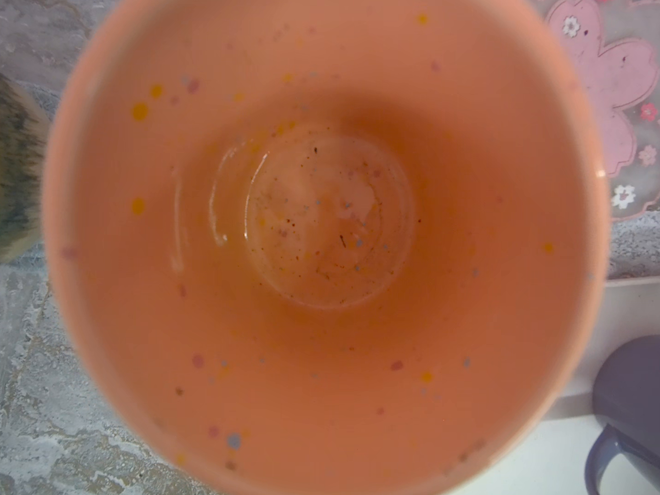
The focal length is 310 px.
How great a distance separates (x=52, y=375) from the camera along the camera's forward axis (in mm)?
209

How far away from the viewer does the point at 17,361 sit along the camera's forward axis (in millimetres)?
208

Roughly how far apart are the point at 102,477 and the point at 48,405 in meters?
0.06

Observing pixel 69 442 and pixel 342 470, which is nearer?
pixel 342 470

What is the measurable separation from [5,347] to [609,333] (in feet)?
1.29

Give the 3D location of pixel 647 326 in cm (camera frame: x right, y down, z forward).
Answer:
(20.6, 4.8, 19.7)

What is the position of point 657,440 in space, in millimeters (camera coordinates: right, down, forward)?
(176, 97, 163)

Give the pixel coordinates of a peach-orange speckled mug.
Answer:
[328,225]

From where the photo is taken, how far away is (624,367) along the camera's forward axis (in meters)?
0.19

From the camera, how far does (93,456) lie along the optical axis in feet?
0.70

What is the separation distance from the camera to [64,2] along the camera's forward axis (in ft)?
0.60

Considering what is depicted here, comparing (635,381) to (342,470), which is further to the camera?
(635,381)

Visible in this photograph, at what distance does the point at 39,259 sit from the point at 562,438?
13.96 inches

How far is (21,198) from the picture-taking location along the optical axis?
0.14m

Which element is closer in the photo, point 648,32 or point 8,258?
point 8,258

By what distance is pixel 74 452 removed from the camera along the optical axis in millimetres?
215

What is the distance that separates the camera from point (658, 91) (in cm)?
18.1

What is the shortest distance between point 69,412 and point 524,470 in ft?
1.02
